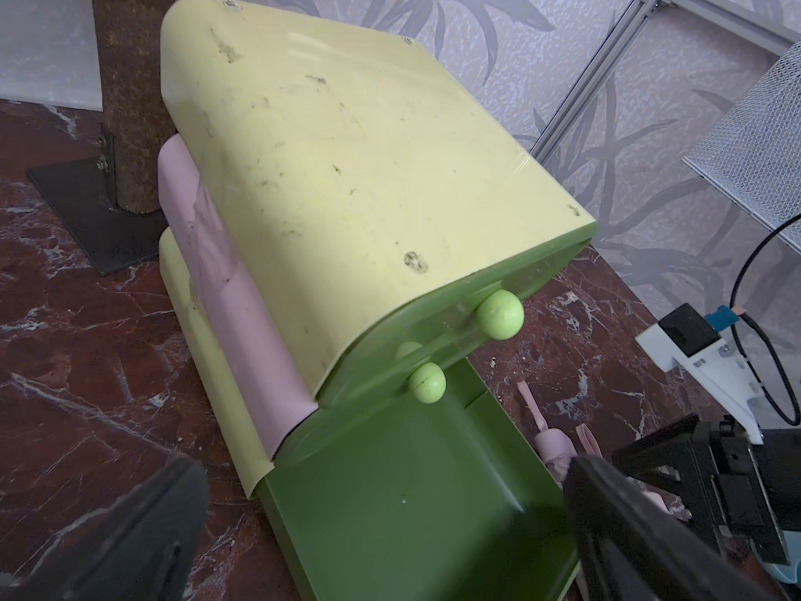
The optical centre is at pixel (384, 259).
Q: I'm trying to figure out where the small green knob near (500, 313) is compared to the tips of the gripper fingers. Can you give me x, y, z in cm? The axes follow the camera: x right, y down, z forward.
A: (5.7, -2.7, 9.0)
